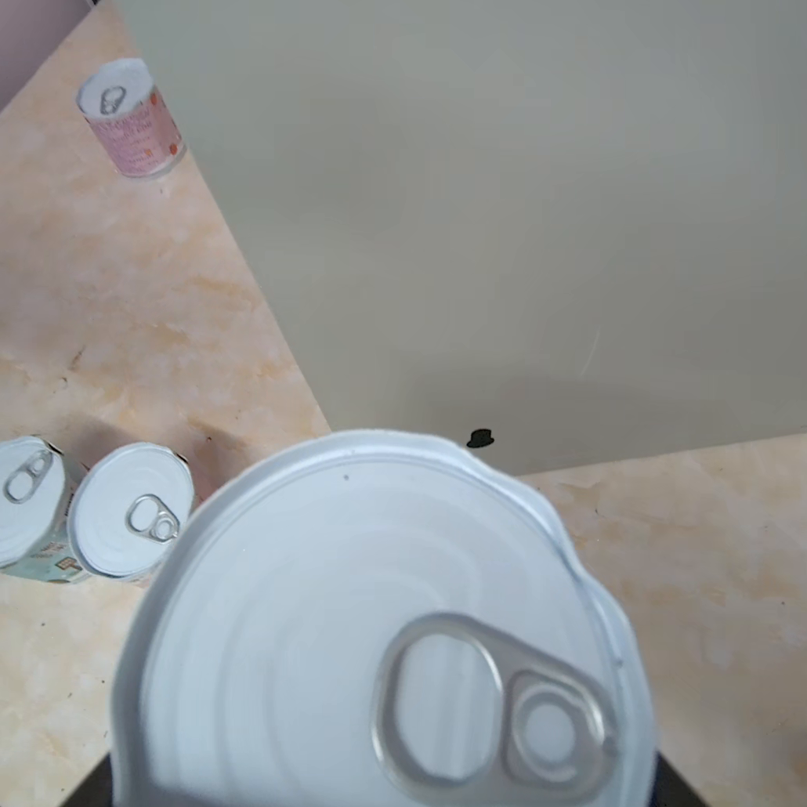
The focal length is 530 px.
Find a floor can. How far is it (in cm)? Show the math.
Position in the image: (386, 722)
Edges: (117, 672), (644, 672)
Size in the image = 644 - 117 = 527 px
Actual size ≈ 7.5 cm
Depth = focal length × actual size / size in the image = 530 × 7.5 / 527 = 7.5 cm
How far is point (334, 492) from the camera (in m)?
0.09
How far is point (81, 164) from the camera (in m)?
0.53
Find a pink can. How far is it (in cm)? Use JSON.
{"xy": [120, 102], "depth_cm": 45.6}
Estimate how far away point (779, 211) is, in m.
0.15
